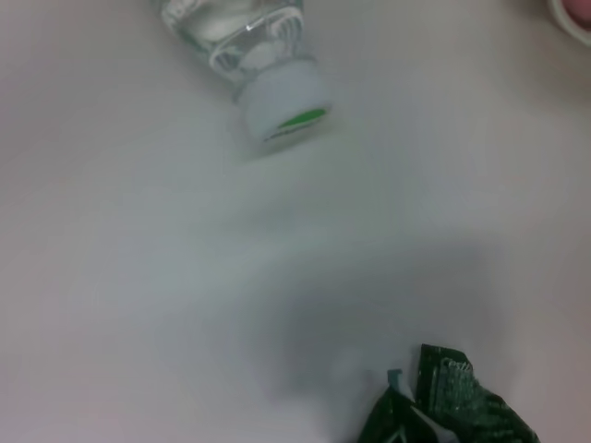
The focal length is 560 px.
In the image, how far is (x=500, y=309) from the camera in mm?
227

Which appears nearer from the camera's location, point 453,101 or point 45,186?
point 45,186

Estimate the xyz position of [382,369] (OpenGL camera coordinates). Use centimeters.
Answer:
(3.1, -5.7, -21.7)

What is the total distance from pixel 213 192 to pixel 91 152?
49mm

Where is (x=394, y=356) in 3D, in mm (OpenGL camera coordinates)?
(36, -52, -218)

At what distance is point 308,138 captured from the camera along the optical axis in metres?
0.229

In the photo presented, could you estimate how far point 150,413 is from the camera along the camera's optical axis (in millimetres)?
204

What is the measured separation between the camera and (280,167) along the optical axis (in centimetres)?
22.6

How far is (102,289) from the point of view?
0.210 metres

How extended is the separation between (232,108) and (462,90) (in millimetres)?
98

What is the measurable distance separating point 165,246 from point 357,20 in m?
0.125

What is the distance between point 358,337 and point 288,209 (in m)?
0.057

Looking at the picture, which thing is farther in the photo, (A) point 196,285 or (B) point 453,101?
(B) point 453,101

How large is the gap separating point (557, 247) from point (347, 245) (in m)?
0.088

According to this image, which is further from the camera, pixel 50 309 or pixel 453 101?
pixel 453 101

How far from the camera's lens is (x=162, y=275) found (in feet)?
0.699

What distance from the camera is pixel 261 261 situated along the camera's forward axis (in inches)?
8.59

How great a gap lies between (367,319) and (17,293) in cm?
13.1

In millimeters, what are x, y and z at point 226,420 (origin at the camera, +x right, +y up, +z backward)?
(-28, -73, -207)

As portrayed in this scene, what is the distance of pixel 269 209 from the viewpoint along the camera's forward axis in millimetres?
222

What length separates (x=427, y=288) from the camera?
0.224 meters
